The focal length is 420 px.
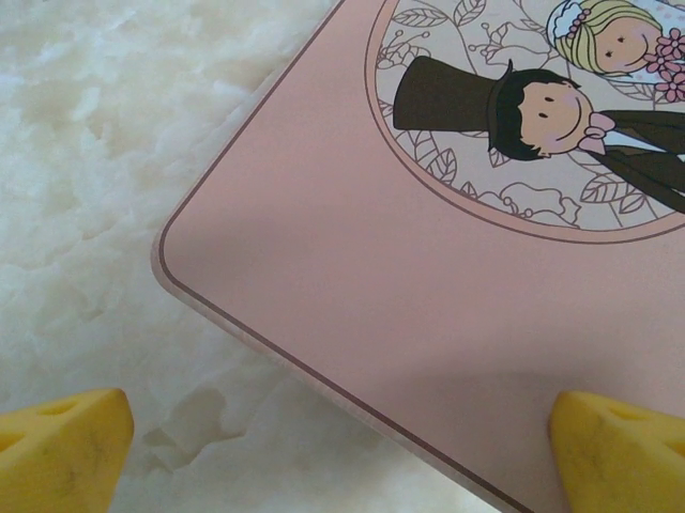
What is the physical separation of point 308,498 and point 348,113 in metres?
0.149

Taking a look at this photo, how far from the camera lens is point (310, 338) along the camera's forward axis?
0.375 feet

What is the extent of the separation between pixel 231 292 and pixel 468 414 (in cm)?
7.1

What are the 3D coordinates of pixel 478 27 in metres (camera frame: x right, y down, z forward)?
(0.049, -0.079, 0.142)

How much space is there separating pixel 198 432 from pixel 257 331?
0.095m

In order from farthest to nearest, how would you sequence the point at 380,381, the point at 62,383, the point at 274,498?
the point at 62,383
the point at 274,498
the point at 380,381

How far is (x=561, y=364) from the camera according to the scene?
0.104 metres

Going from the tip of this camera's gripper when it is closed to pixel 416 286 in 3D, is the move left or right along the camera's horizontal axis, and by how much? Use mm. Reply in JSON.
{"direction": "right", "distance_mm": 21}

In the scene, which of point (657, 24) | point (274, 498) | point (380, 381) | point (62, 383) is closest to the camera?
point (380, 381)

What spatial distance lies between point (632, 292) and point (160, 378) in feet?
0.609

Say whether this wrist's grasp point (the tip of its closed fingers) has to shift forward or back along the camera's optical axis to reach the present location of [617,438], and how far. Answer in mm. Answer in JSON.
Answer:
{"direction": "back", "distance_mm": 21}

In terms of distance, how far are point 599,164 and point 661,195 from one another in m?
0.018

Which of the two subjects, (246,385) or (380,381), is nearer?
(380,381)

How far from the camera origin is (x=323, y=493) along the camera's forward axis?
0.559 feet

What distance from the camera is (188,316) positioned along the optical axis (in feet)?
0.662

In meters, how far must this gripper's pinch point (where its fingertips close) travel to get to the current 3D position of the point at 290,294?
0.038

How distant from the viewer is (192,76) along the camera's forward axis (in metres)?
0.253

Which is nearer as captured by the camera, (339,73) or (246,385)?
(339,73)

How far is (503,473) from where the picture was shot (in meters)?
0.097

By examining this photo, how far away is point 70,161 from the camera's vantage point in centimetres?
24.2

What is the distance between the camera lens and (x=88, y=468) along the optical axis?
0.264 feet

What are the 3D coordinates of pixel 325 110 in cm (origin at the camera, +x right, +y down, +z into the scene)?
(-0.3, -4.9, 13.8)

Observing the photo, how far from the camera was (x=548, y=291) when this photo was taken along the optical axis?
0.110m

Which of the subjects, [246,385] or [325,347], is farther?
[246,385]

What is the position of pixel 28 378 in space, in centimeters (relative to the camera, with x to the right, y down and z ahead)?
(-14.8, 5.7, 20.1)

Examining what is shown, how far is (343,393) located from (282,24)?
237 mm

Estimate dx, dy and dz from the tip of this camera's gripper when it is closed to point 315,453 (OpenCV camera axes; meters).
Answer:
(-0.009, 0.047, 0.082)
